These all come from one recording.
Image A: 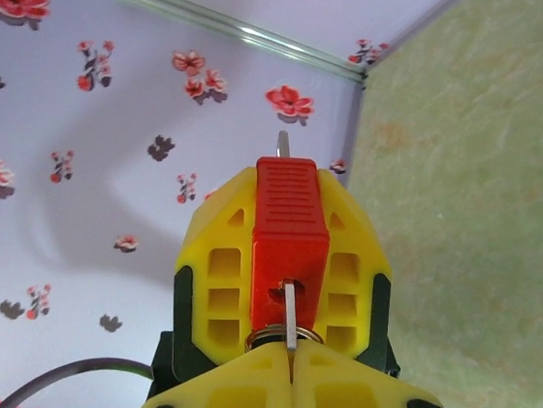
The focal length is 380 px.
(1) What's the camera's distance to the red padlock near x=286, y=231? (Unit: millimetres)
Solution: 97 mm.
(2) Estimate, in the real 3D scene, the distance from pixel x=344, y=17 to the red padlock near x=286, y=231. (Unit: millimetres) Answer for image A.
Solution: 765 mm.
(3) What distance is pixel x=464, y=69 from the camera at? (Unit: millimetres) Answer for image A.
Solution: 530 mm.
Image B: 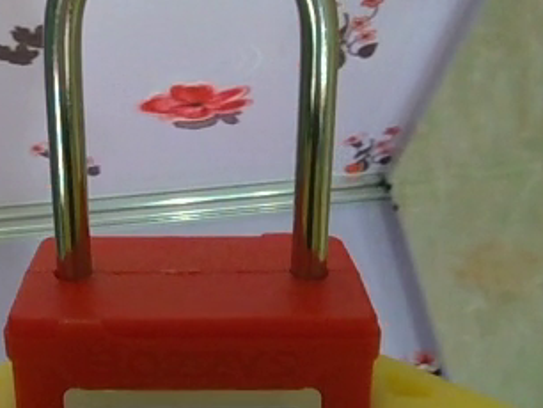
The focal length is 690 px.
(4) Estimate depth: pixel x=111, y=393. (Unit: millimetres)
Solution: 73 mm.
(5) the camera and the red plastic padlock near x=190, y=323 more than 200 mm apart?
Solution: No.
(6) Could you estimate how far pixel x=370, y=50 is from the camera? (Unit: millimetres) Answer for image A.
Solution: 836 mm.
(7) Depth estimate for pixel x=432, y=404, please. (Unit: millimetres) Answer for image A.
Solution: 60 mm.
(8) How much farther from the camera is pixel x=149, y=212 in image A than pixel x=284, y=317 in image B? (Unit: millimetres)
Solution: 728 mm.
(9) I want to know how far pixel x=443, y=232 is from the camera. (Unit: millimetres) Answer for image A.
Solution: 492 mm.
